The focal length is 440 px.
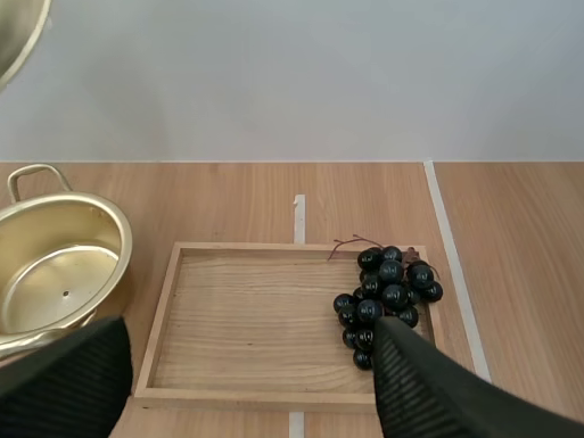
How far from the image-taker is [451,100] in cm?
49.9

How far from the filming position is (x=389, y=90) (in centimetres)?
49.1

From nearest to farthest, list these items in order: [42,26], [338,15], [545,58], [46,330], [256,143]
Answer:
1. [42,26]
2. [46,330]
3. [338,15]
4. [545,58]
5. [256,143]

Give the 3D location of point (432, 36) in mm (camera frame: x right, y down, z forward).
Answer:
(142, -185, 441)

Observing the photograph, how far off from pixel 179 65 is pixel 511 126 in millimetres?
393

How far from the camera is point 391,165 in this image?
1.857 ft

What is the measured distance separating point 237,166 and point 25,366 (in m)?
0.501

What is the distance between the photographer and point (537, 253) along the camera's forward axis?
0.471 m

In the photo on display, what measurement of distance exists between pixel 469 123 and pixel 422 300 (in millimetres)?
237

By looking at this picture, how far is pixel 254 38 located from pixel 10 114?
0.316m

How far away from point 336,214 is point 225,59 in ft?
0.689

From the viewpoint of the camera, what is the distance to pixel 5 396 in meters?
0.070

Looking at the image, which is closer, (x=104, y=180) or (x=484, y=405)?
(x=484, y=405)

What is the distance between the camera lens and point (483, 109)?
19.97 inches

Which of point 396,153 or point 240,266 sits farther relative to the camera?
point 396,153

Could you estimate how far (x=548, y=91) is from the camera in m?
0.485

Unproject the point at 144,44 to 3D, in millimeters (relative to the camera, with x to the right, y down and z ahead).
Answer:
(-153, -181, 457)

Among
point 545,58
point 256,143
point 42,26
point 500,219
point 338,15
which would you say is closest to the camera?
point 42,26

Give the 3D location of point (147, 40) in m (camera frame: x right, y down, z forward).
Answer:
(-0.149, -0.184, 0.454)

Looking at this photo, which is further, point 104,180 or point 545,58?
point 104,180

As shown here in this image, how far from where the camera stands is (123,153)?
1.886 feet

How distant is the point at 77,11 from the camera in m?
0.431

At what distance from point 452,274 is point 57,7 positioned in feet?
1.567
